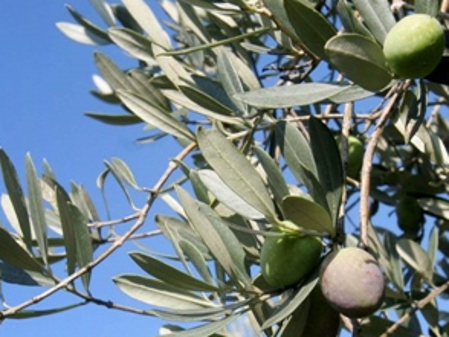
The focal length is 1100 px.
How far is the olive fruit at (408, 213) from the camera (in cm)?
63.9
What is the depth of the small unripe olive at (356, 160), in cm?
54.3
